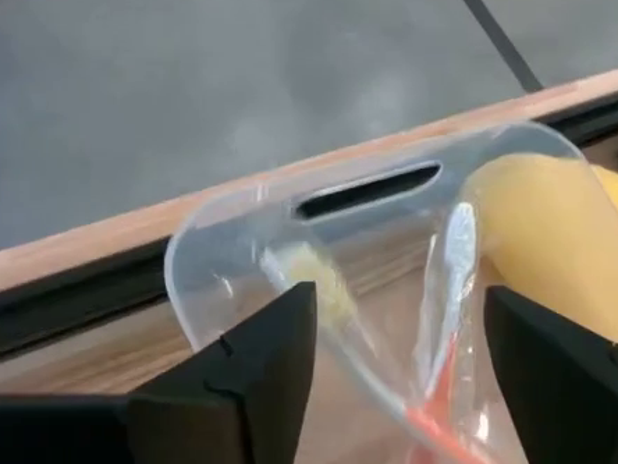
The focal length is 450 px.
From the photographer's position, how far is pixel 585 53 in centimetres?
156.3

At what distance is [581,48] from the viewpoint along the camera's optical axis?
1.58 meters

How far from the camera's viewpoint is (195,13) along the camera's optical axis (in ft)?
4.80

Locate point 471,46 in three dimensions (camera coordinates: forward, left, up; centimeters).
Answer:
(151.8, -56.7, 64.8)

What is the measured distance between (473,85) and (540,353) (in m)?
1.55

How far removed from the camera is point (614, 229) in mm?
186

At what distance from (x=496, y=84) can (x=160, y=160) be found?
108.7 centimetres

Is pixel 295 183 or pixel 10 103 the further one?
pixel 10 103

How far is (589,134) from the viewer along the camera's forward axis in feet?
0.78

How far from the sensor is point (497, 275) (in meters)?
0.20

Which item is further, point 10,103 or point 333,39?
point 333,39

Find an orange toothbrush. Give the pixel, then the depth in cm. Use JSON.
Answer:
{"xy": [448, 293], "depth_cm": 16.8}

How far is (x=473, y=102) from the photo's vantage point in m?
1.42

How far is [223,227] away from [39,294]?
9.2 cm

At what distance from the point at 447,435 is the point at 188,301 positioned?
3.80 inches

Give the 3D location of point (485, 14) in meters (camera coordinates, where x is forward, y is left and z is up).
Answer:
(1.593, -0.648, 0.802)

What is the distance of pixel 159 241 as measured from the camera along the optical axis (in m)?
0.19

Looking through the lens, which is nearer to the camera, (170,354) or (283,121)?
(170,354)
